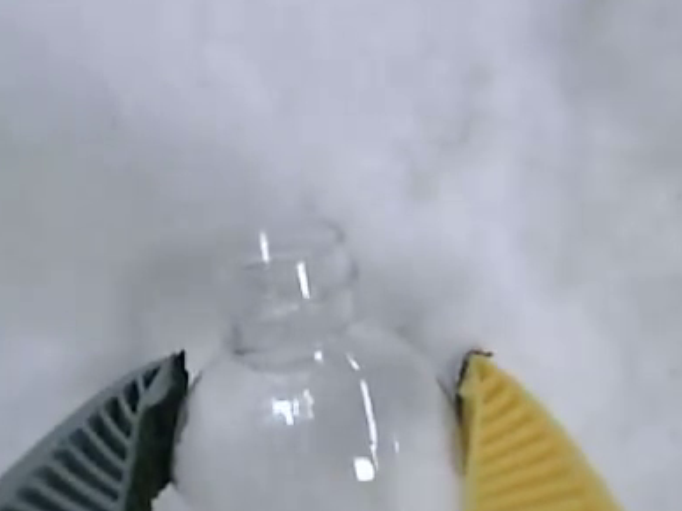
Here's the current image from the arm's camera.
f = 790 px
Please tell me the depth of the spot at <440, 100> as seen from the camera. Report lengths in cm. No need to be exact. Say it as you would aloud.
twelve centimetres
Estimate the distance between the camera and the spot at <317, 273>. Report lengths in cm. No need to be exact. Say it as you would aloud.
thirteen centimetres
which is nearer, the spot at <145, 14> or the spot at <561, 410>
the spot at <145, 14>
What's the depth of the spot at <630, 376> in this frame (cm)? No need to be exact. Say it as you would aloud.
fourteen centimetres
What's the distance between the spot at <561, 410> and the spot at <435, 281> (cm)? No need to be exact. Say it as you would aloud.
three centimetres
